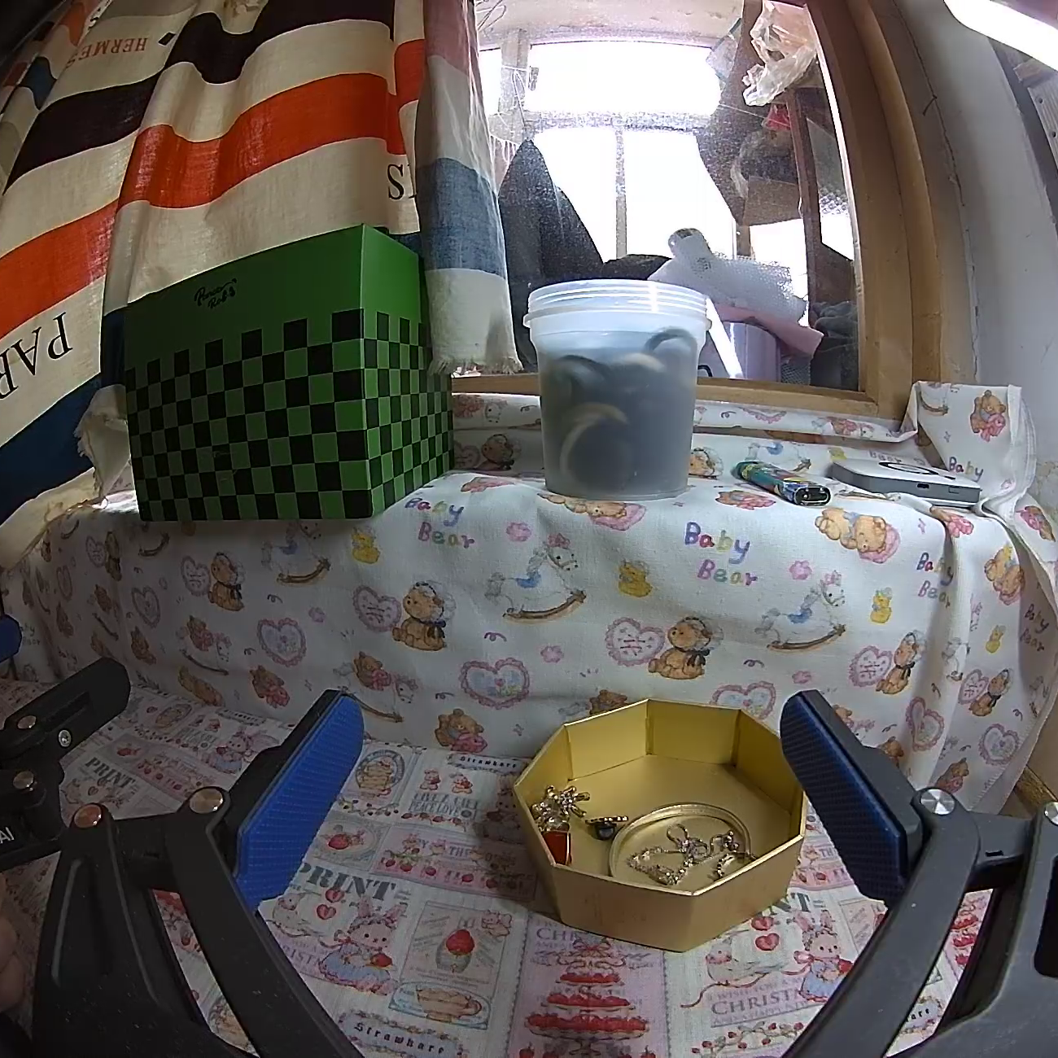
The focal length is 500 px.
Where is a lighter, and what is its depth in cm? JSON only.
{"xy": [782, 483], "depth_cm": 24.3}
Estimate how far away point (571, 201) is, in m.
0.439
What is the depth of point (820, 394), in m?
0.343
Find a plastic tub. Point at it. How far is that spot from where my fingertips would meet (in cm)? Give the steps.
Where the fingertips would meet: pixel (578, 686), depth: about 12.9 cm
Plastic tub: pixel (615, 391), depth: about 21.8 cm
Forward = object depth - fingertip depth = 21.8 - 12.9 = 8.9 cm
Right of the fingertips: about 1.8 cm
Down from the fingertips: about -10.7 cm
Total distance = sqrt(forward^2 + right^2 + down^2) = sqrt(8.9^2 + 1.8^2 + (-10.7)^2) = 14.0 cm
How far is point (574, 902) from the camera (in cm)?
14.5
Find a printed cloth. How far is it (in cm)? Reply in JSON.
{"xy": [428, 912], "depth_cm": 15.3}
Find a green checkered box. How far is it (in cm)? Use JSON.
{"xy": [281, 408], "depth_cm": 18.8}
